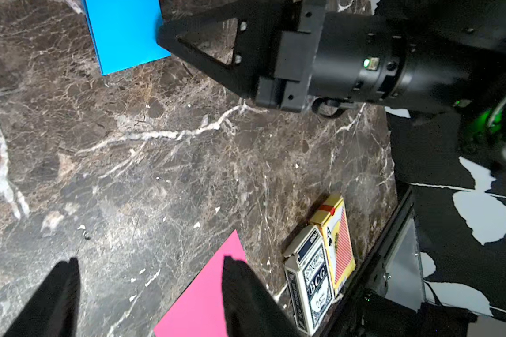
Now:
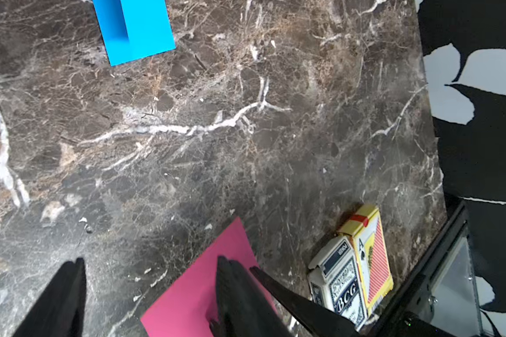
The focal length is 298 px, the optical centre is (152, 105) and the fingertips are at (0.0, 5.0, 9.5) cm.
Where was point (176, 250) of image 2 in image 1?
[168, 249]
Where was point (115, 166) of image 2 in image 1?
[111, 173]
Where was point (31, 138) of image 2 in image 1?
[29, 150]
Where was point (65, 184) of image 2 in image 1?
[64, 194]
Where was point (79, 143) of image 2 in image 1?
[76, 152]
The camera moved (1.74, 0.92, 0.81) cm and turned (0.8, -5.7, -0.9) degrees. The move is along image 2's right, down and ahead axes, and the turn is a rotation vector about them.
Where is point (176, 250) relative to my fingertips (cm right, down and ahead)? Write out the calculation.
In image 1: (168, 249)
Lens distortion: small
With the camera's turn undone = (168, 249) rotated by (-0.8, 5.7, 0.9) degrees = (196, 256)
Parallax in x = 196 − 176 = 20 px
Pixels from centre = 196 − 152 = 44 px
Depth = (focal length × move right − pixels from centre × move ahead) / parallax = (298 × 1.74 − 44 × 0.81) / 20 = (518.52 − 35.64) / 20 = 482.88 / 20 = 24.1 cm
Right of the camera ≈ 2.0 cm
Down from the camera ≈ 11.1 cm
Offset = (right, down, depth) − fingertips = (2.0, 11.1, 24.1) − (0.0, 5.0, 9.5) = (2.0, 6.1, 14.6) cm
If I closed now, would that point be between the fingertips? no
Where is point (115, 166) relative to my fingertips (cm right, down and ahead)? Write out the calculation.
In image 1: (111, 173)
Lens distortion: small
With the camera's turn undone = (111, 173) rotated by (-0.8, 5.7, 0.9) degrees = (140, 176)
Parallax in x = 140 − 115 = 25 px
Pixels from centre = 140 − 152 = -12 px
Depth = (focal length × move right − pixels from centre × move ahead) / parallax = (298 × 1.74 − (-12) × 0.81) / 25 = (518.52 − (-9.72)) / 25 = 528.24 / 25 = 21.1 cm
Right of the camera ≈ -2.6 cm
Down from the camera ≈ 4.1 cm
Offset = (right, down, depth) − fingertips = (-2.6, 4.1, 21.1) − (0.0, 5.0, 9.5) = (-2.6, -0.9, 11.6) cm
If I closed now, would that point be between the fingertips? no
